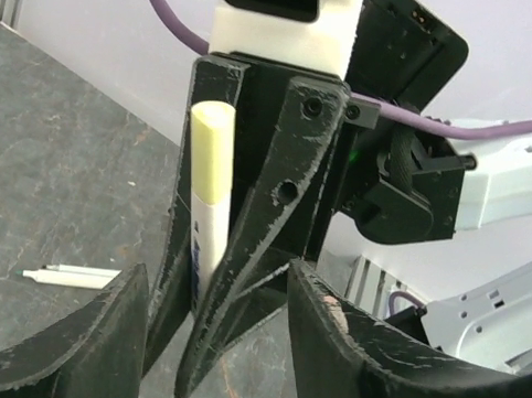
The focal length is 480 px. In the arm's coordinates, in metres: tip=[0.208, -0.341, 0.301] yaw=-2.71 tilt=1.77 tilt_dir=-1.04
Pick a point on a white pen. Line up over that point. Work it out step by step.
White pen: pixel (211, 113)
Spot straight below the gripper: (184, 324)
Offset right in the image ≈ -0.021 m (as if seen from straight overhead; perspective puts the point's pixel right of the landing spot)
Offset up in the image ≈ 0.014 m
Image right, in the arm's axes = (cos(yaw), sin(yaw)) = (cos(-2.71), sin(-2.71)) = (-0.908, -0.418)
Image up, in the arm's axes = (-sin(yaw), cos(yaw)) = (0.418, -0.908)
Move = offset right × image right + offset up × image up = -0.021 × (-0.908, -0.418) + 0.014 × (0.418, -0.908) = (0.025, -0.004) m
Target = tip + move = (0.208, -0.341) + (0.025, -0.004) = (0.233, -0.345) m
Length of the move = √(0.025² + (-0.004)²) = 0.025 m
Lined up already (within 0.02 m)? 0.025 ≥ 0.02, so no
